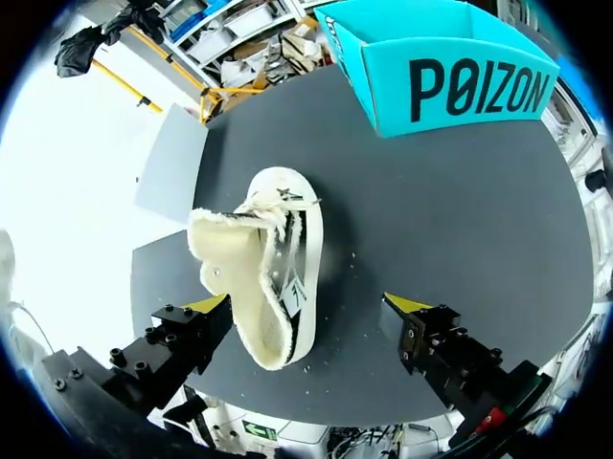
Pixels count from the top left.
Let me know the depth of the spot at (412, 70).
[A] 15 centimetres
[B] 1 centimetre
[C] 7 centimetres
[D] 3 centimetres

A

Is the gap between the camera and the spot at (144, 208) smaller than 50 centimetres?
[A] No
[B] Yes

B

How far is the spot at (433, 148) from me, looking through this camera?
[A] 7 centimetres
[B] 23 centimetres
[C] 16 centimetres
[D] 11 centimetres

B

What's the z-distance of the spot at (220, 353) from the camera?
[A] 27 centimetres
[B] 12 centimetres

A

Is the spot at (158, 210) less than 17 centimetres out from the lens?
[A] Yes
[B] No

B

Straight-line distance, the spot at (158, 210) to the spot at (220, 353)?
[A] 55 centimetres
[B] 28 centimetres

B

